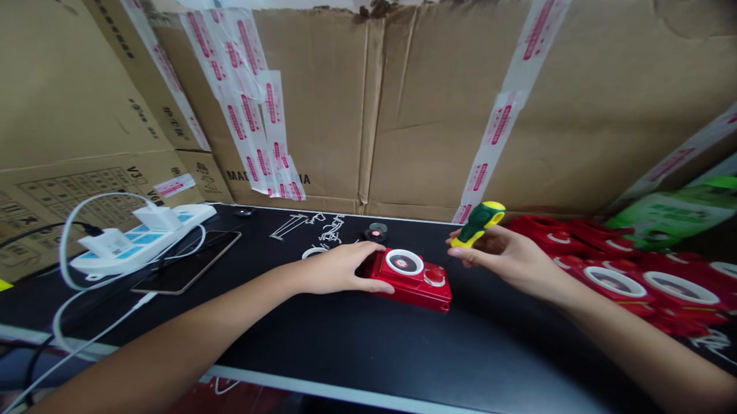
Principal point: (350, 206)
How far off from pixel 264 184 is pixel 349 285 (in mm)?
400

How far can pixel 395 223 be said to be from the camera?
17.76 inches

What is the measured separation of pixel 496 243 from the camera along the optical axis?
24.7cm

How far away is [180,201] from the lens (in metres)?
0.486

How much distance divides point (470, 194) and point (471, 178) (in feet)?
0.177

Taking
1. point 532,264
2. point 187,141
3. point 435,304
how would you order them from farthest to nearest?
point 187,141 → point 435,304 → point 532,264

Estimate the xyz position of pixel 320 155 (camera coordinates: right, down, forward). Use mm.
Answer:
(-69, -156, 414)

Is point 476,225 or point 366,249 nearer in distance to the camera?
point 476,225

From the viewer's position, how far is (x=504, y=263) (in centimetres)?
21.1

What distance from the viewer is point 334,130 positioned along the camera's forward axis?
14.71 inches

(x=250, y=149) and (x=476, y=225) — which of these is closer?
(x=476, y=225)

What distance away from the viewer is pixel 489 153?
370mm

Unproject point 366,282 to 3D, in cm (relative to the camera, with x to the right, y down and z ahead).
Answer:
(2.1, 13.4, 24.0)

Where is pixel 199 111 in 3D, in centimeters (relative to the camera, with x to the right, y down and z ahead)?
(-31.6, -26.3, 37.5)

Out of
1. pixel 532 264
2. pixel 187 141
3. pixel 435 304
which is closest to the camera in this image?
pixel 532 264

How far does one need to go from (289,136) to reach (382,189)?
26.7 cm

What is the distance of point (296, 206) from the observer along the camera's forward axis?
52.5 cm

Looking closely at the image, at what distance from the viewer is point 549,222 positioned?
406 millimetres

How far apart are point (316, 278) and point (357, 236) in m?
0.188

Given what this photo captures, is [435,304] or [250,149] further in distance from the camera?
[250,149]

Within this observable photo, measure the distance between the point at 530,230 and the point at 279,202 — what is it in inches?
24.93

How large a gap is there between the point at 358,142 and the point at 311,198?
0.747ft

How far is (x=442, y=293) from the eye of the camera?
0.793 ft
